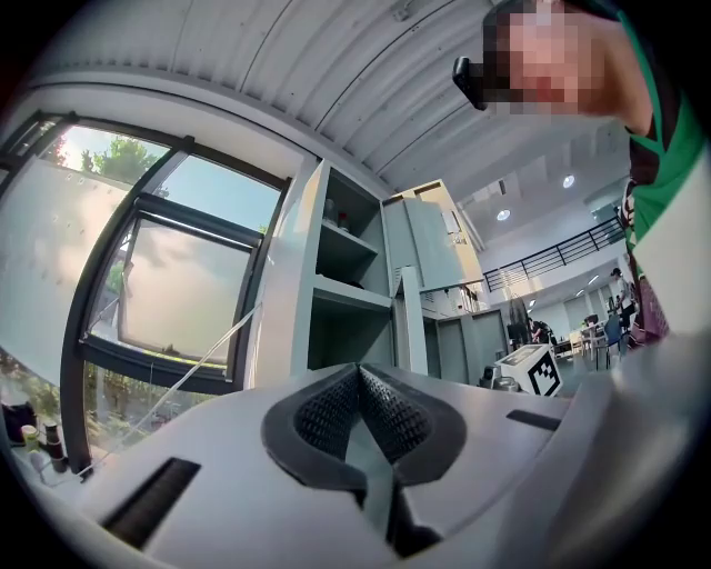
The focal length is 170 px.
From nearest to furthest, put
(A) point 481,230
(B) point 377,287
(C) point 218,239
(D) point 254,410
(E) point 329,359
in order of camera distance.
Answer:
(D) point 254,410
(B) point 377,287
(E) point 329,359
(C) point 218,239
(A) point 481,230

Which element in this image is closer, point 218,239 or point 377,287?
point 377,287

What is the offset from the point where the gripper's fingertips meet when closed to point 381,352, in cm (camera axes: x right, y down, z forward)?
(7.1, 15.7, 36.8)

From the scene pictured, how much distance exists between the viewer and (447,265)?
440 mm

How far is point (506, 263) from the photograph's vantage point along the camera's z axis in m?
5.06

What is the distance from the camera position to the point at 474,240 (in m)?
5.53

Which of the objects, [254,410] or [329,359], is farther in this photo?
[329,359]

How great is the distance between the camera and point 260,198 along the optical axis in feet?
3.77

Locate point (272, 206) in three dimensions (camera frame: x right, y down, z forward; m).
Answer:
(-0.658, -0.614, 1.195)

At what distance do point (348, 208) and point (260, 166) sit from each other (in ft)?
3.60

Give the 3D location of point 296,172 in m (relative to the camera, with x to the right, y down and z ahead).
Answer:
(-0.499, -0.932, 1.227)

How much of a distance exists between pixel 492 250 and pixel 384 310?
7594 millimetres

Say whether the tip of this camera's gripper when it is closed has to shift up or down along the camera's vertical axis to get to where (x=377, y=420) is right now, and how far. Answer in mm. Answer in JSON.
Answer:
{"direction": "down", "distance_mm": 27}

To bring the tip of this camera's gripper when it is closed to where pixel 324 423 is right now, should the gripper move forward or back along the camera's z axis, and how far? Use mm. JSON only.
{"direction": "back", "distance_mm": 40}

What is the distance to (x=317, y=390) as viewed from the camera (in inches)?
2.86

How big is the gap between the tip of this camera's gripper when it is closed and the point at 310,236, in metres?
0.32

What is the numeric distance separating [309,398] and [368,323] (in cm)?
49.7

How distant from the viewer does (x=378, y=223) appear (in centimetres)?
65.6

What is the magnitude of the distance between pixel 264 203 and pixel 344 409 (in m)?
1.46

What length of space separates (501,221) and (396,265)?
695.3 cm

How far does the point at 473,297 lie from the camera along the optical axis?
462.1cm

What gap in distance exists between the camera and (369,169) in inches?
60.14

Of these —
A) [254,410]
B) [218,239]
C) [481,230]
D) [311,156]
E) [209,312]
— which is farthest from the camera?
[481,230]

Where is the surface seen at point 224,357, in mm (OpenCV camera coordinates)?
(-713, 409, 740)

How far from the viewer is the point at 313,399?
6.8cm

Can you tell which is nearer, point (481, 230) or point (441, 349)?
point (441, 349)

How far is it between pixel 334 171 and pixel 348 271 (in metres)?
0.39
